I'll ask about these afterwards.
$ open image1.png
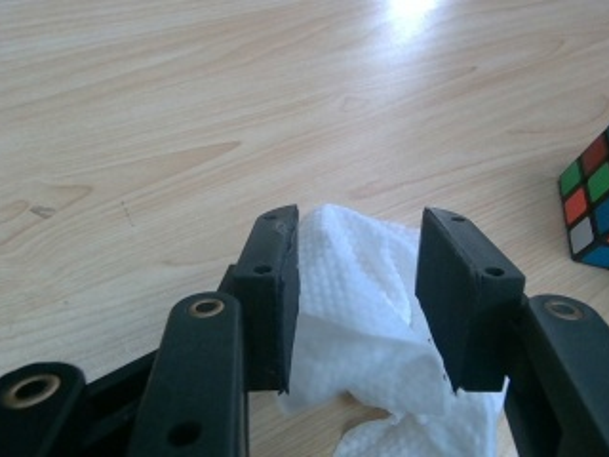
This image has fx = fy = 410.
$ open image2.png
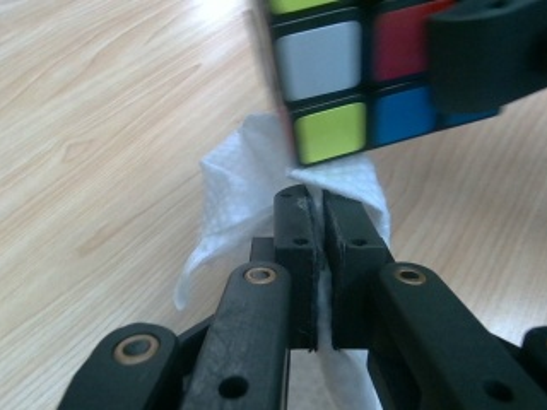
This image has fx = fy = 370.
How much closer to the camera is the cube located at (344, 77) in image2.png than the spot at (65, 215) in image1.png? 10.0 cm
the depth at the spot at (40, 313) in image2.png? 16.9 cm
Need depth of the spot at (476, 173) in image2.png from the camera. 22.1 cm
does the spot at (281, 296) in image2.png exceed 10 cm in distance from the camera no
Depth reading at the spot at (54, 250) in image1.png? 17.1 cm
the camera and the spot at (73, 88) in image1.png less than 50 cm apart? yes
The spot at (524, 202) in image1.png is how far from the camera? 21.4 cm
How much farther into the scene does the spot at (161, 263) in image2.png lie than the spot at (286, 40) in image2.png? 11.1 cm
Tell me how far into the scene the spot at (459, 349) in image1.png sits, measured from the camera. 8.0 cm
